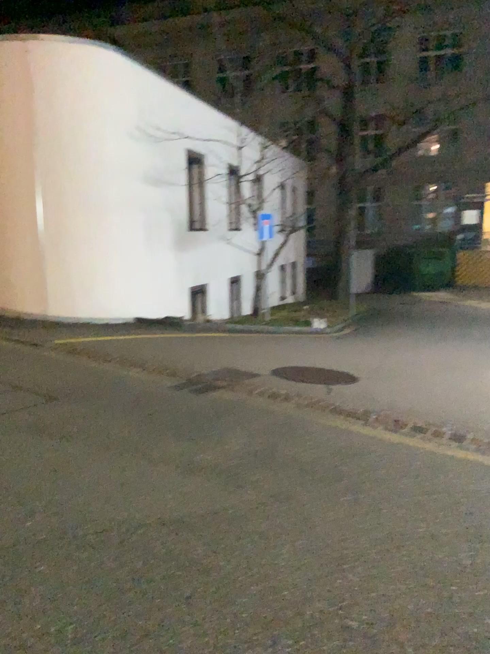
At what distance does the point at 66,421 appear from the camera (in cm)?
434

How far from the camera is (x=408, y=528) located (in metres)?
2.90

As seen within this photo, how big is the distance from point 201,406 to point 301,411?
889 mm

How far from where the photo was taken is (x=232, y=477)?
3.47 m

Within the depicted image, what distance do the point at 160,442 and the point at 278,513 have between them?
4.19 ft

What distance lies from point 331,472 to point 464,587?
48.7 inches

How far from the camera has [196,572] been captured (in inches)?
97.3

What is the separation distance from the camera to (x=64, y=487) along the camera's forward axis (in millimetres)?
3242

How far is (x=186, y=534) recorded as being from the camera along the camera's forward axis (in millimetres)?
2789

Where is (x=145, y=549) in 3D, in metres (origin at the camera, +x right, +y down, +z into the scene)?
(-0.48, 1.11, 2.64)

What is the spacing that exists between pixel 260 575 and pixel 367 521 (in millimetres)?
786

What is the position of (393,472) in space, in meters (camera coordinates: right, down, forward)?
(0.99, 1.01, 3.61)

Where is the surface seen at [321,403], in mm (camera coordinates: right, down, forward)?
(712, 769, 4992)

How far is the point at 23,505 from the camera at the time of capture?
119 inches

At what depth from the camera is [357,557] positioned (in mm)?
2631

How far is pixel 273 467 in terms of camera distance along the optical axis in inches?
144

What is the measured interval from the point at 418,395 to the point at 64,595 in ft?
11.8
